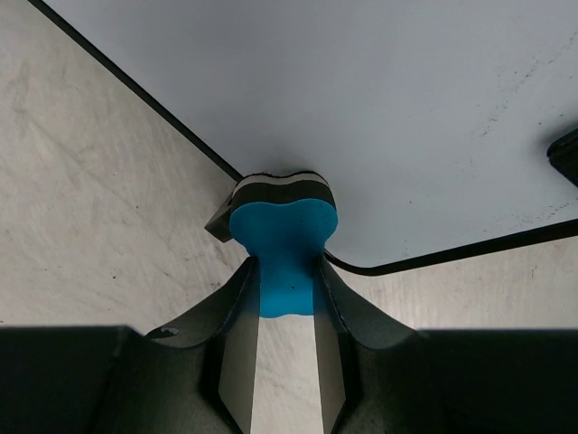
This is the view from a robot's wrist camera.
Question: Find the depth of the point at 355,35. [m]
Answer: 0.093 m

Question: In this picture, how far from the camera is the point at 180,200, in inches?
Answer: 7.5 in

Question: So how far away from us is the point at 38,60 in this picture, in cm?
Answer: 16.5 cm

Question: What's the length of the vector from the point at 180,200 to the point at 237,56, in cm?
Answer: 9.6 cm

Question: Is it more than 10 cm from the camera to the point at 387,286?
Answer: Yes

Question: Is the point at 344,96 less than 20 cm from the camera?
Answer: Yes

